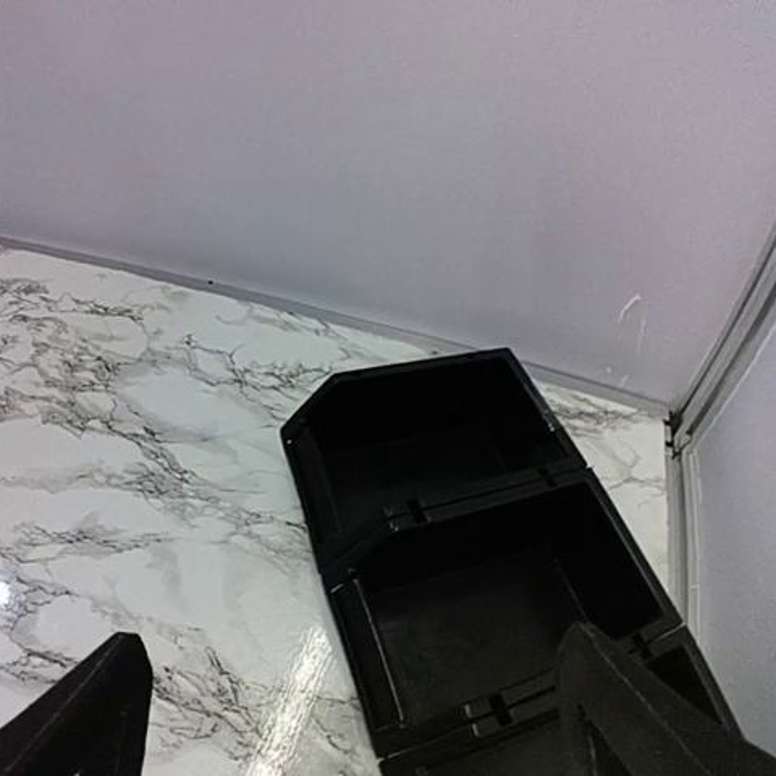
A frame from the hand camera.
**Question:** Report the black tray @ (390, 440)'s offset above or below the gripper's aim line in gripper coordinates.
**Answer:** down by 0.145m

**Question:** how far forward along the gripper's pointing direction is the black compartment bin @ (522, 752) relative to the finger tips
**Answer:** 0.084m

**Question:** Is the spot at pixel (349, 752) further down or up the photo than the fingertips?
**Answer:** down

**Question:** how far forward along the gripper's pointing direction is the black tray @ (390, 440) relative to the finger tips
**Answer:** 0.314m

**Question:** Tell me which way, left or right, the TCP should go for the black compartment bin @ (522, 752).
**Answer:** right

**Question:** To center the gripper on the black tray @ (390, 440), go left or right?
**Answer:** right

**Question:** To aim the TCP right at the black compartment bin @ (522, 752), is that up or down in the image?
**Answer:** down

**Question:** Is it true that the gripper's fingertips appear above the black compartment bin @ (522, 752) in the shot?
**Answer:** yes

